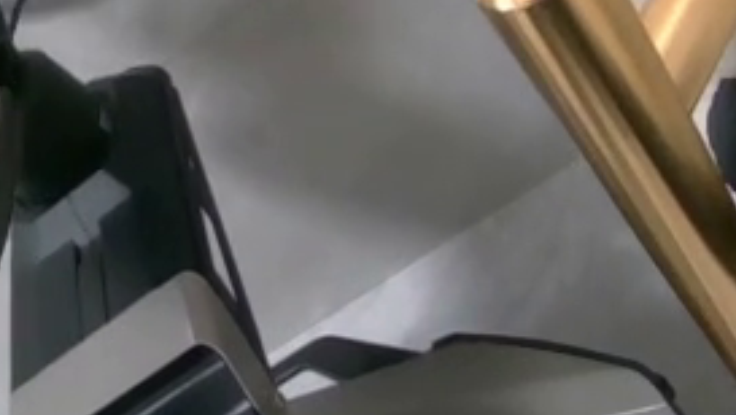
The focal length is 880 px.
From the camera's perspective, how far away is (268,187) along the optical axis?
868 mm

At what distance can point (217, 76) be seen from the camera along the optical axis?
0.768 m

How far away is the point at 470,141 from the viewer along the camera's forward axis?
88.4cm

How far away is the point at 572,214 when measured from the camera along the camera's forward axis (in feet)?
3.102

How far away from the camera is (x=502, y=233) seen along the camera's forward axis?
3.216 ft

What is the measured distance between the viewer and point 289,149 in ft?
2.756

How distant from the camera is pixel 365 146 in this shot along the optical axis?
858mm

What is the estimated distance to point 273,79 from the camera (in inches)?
30.86
